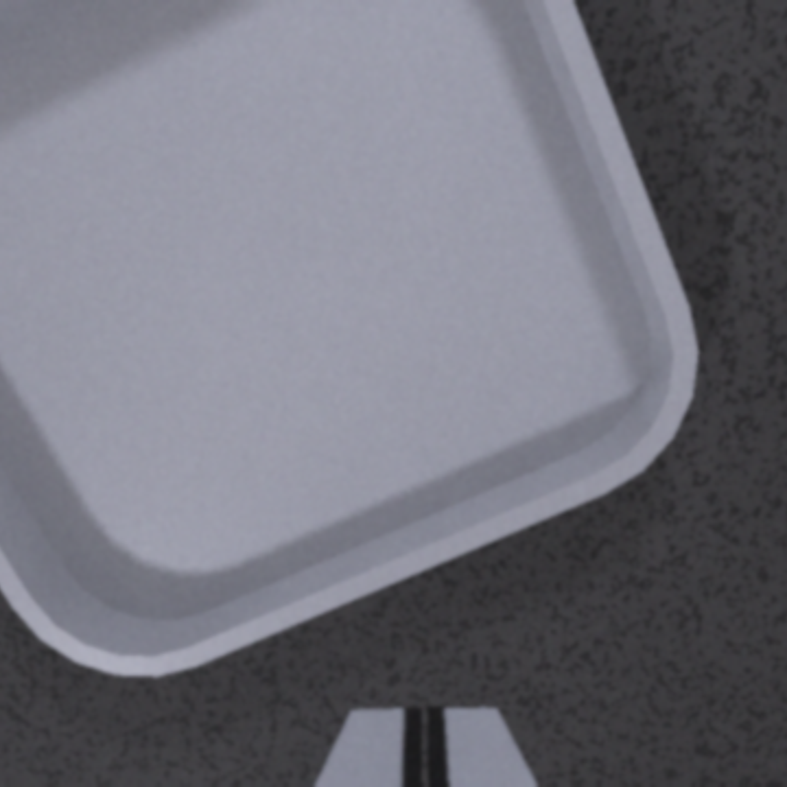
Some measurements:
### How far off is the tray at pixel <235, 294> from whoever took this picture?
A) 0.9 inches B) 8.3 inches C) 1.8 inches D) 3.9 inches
B

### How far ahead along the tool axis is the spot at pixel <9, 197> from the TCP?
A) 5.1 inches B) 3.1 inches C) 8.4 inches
A

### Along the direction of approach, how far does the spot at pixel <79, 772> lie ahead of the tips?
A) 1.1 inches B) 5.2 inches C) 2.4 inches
B

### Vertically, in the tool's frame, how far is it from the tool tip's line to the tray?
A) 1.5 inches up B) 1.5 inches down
A

